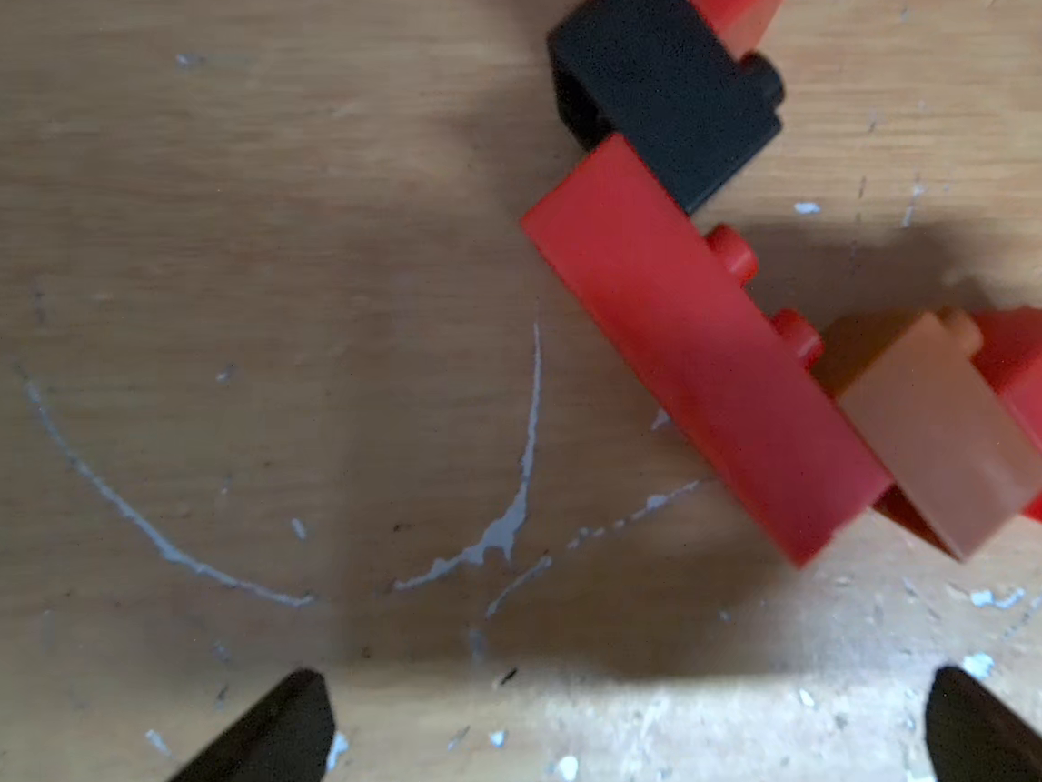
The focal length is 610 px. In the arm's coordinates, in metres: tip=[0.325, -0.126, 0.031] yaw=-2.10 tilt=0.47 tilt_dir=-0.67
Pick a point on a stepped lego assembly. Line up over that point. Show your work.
Stepped lego assembly: at (959, 422)
Spot straight below the gripper: (604, 623)
Error right in the image ≈ 0.050 m
Error up in the image ≈ 0.041 m
Image right, in the arm's axes = (cos(yaw), sin(yaw)) = (cos(-2.10), sin(-2.10)) = (-0.505, -0.863)
Image up, in the arm's axes = (-sin(yaw), cos(yaw)) = (0.863, -0.505)
Move = error right × image right + error up × image up = 0.050 × (-0.505, -0.863) + 0.041 × (0.863, -0.505) = (0.010, -0.064) m
New position = tip + move = (0.325, -0.126) + (0.010, -0.064) = (0.335, -0.190) m
Distance to move = √(0.010² + (-0.064)²) = 0.065 m
Lined up already (within 0.02 m)? 0.065 ≥ 0.02, so no
